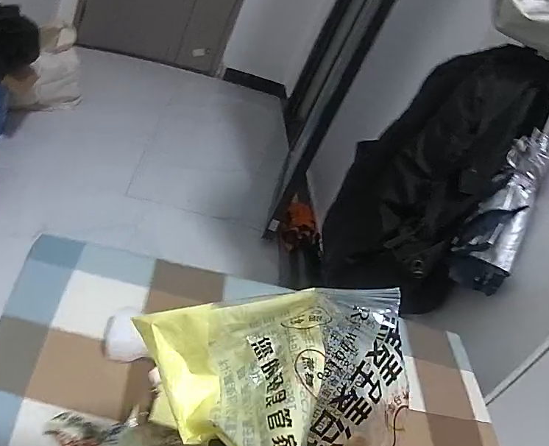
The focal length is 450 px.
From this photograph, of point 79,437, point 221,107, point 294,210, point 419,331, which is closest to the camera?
point 79,437

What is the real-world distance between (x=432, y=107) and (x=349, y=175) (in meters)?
0.237

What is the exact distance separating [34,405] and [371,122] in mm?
1041

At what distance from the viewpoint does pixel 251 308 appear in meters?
0.110

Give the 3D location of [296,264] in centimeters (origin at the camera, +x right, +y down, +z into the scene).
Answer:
(5.8, 10.8, 117.7)

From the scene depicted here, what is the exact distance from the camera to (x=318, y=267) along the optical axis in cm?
114.7

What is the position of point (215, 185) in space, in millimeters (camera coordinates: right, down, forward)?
(-181, -123, 1424)

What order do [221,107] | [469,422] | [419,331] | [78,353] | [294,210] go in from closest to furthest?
1. [78,353]
2. [469,422]
3. [419,331]
4. [294,210]
5. [221,107]

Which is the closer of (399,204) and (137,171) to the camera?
(399,204)

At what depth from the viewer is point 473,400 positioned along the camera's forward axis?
1.293 ft

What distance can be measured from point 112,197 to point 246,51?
1.519 metres

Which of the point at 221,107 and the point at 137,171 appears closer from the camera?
the point at 137,171

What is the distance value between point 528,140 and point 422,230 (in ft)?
0.620

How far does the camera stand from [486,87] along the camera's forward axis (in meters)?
0.501

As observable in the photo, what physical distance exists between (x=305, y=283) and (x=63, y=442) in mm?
918

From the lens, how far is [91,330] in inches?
11.83

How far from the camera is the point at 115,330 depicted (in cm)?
28.6

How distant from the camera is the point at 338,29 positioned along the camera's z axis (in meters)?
1.971

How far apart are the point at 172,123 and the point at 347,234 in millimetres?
1237

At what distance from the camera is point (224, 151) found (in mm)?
1656

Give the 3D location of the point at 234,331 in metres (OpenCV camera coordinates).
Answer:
(-0.010, 0.026, 0.107)

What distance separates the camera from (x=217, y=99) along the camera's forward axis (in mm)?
2114
